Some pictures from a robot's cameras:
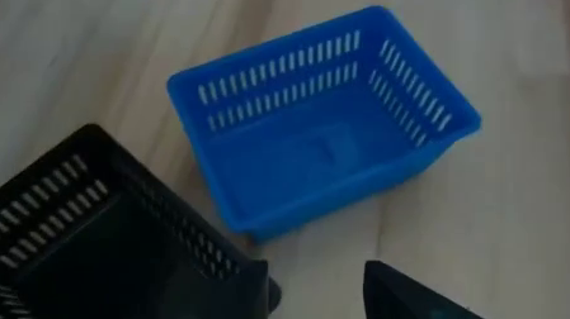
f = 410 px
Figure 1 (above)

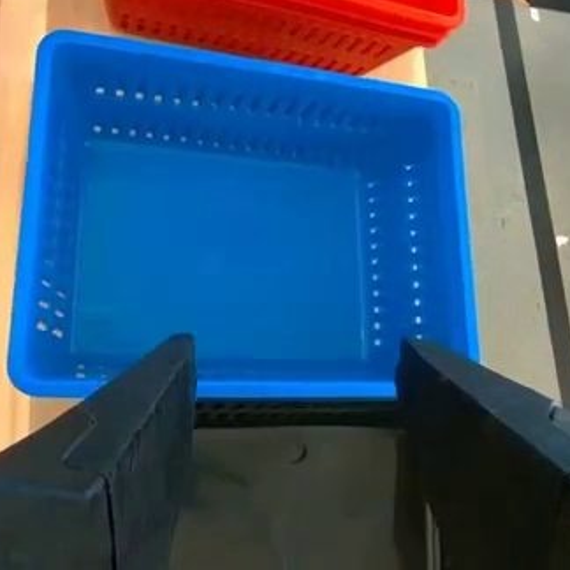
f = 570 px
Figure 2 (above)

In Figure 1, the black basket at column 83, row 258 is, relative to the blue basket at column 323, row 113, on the left.
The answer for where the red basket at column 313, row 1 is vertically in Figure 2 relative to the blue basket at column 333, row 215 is up.
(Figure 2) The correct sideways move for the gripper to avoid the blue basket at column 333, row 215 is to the left.
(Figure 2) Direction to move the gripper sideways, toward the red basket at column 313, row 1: right.
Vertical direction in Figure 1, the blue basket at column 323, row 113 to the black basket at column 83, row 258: down.
